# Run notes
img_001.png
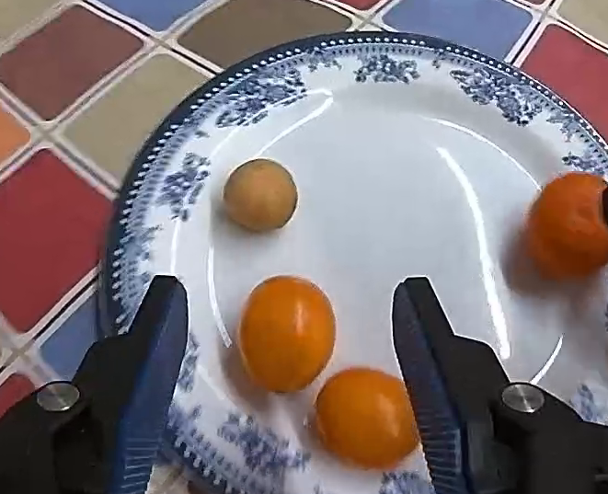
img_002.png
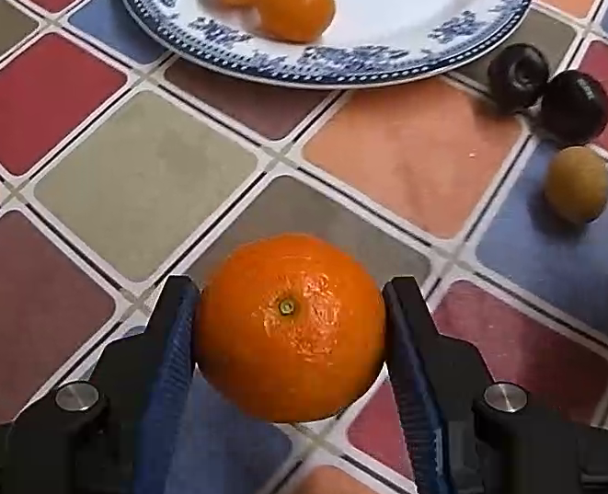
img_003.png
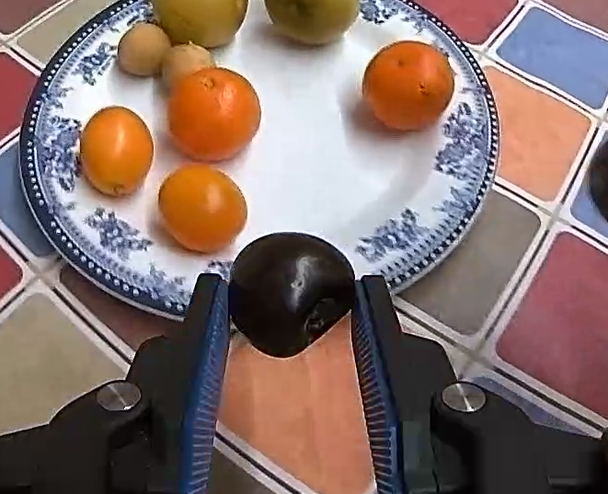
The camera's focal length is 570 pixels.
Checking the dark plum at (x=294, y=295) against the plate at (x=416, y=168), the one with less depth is the dark plum.
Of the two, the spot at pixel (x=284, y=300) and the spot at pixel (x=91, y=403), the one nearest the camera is the spot at pixel (x=91, y=403).
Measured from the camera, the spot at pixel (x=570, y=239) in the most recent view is 22.7 centimetres away.
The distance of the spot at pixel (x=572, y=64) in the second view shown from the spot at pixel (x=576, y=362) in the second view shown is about 14.3 centimetres.
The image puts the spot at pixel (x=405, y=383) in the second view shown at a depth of 9.7 centimetres.
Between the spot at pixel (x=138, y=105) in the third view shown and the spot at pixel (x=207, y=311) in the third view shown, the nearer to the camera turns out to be the spot at pixel (x=207, y=311) in the third view shown.
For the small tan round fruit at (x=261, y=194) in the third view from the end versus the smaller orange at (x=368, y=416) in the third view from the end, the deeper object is the small tan round fruit.
